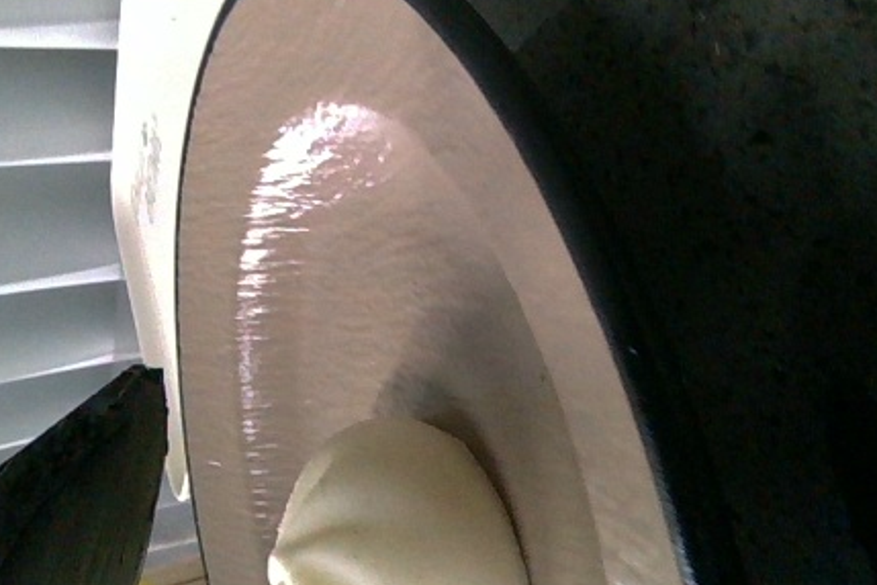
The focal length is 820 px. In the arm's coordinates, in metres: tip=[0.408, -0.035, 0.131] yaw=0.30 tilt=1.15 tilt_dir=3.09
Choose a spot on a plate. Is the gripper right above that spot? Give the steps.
Plate: pixel (393, 250)
Where the gripper would land: (761, 335)
Error right in the image ≈ -0.077 m
Error up in the image ≈ -0.003 m
Image right, in the arm's axes = (cos(yaw), sin(yaw)) = (cos(0.30), sin(0.30)) = (0.955, 0.296)
Image up, in the arm's axes = (-sin(yaw), cos(yaw)) = (-0.296, 0.955)
Move = error right × image right + error up × image up = -0.077 × (0.955, 0.296) + (-0.003) × (-0.296, 0.955) = (-0.073, -0.026) m
New position = tip + move = (0.408, -0.035) + (-0.073, -0.026) = (0.335, -0.061) m
Distance to move = √((-0.073)² + (-0.026)²) = 0.077 m
Lined up (within 0.02 m)? 0.077 ≥ 0.02, so no
